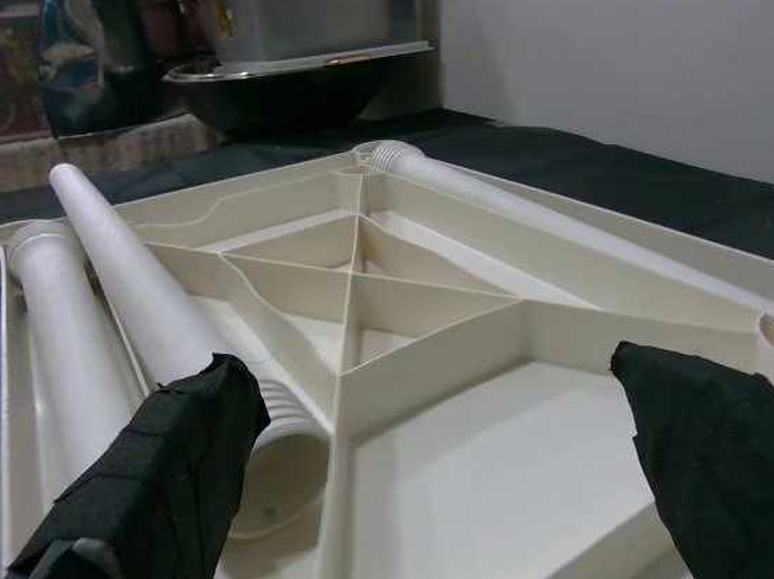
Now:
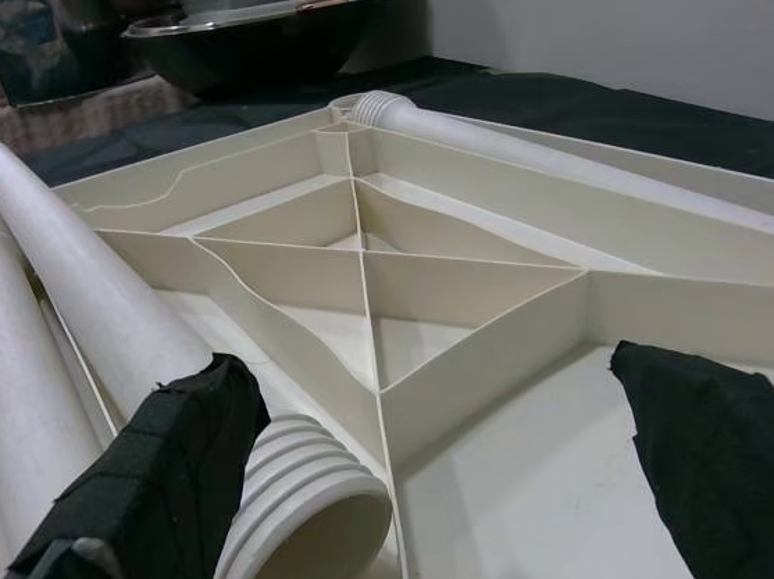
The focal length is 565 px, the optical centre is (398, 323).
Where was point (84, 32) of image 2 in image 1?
[123, 74]
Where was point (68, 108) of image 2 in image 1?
[105, 141]
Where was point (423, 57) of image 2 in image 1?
[434, 108]
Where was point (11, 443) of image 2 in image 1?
[76, 393]
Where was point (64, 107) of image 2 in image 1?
[101, 140]
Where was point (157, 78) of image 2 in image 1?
[189, 117]
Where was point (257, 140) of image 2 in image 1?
[280, 175]
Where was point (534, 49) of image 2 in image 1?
[534, 106]
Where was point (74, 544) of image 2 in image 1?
on the gripper
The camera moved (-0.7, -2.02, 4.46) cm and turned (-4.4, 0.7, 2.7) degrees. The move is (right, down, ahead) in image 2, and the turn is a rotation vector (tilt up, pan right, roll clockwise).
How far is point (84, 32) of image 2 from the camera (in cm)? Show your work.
In image 1: (123, 74)
Lens distortion: small
With the camera's turn undone = (123, 74) rotated by (4.4, -0.7, -2.7) degrees = (91, 33)
Shift in x = 91 - 84 = 7 px, too small to triangulate
Depth ≈ 82.3 cm
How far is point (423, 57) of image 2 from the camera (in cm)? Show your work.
In image 1: (434, 108)
Lens distortion: small
With the camera's turn undone = (434, 108) rotated by (4.4, -0.7, -2.7) degrees = (417, 56)
Shift in x = 417 - 423 = -6 px, too small to triangulate
Depth ≈ 77.6 cm
